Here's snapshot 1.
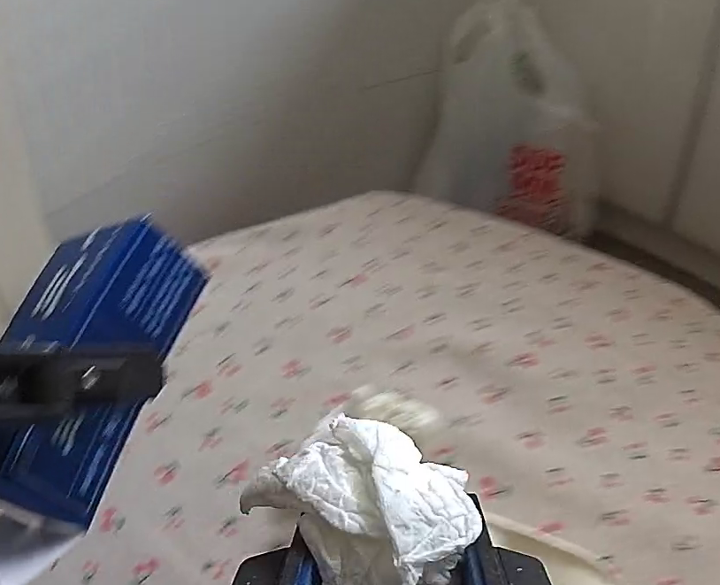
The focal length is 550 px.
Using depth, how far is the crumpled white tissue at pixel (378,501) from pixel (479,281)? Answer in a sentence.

The estimated distance from pixel (479,281) to the crumpled white tissue at pixel (378,501) is 36.7 cm.

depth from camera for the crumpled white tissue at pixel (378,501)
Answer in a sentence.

The distance between the camera and the crumpled white tissue at pixel (378,501) comes out to 9.4 cm.

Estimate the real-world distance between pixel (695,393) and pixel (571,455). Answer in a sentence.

Between pixel (695,393) and pixel (571,455), the distance is 12.2 cm.

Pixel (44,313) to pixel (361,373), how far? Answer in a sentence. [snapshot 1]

Pixel (44,313) and pixel (361,373) are 21.4 cm apart.

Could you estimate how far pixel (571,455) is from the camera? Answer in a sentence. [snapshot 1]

From the look of it, pixel (571,455) is 30.1 cm from the camera.

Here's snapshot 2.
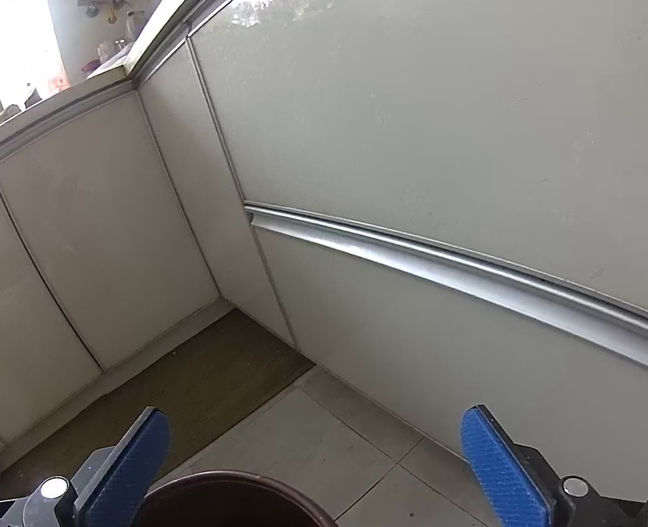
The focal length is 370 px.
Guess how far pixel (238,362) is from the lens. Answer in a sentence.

Along the camera's viewing axis, pixel (238,362) is 87.2 cm out.

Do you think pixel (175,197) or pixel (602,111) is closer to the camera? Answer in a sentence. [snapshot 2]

In the depth comparison of pixel (175,197) and pixel (602,111), the closer one is pixel (602,111).

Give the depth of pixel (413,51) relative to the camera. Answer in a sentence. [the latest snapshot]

From where the picture was taken, pixel (413,51) is about 22.6 cm away.

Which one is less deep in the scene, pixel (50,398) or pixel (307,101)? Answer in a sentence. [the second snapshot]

Between pixel (50,398) and pixel (307,101), the lens is nearest to pixel (307,101).

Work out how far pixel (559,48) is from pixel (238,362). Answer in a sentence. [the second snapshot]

Pixel (559,48) and pixel (238,362) are 88.2 cm apart.

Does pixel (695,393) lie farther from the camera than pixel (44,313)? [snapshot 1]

Yep

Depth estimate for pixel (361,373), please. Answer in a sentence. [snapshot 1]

The scene depth at pixel (361,373) is 36.3 cm.

